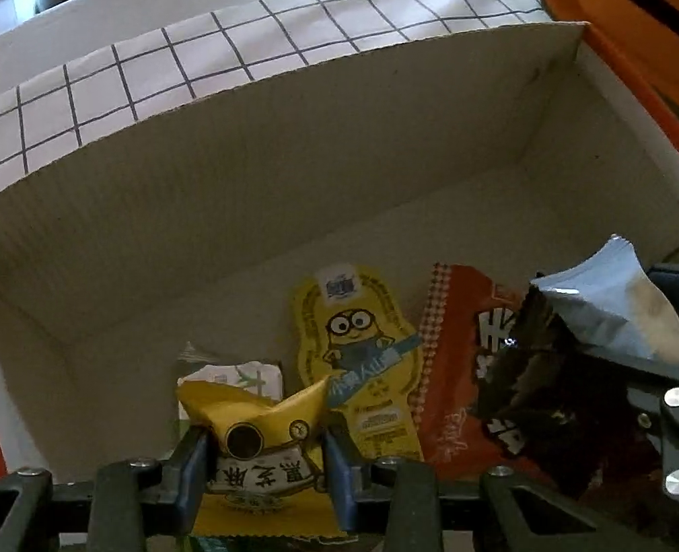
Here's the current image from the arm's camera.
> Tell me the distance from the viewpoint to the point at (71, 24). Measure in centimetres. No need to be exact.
32 cm
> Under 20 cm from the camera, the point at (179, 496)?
yes
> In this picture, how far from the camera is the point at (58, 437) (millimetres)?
155 mm
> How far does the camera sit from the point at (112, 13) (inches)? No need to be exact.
13 in
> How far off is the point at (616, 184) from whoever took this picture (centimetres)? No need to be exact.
21 cm
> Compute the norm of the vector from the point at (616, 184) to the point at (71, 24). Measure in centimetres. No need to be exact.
39 cm
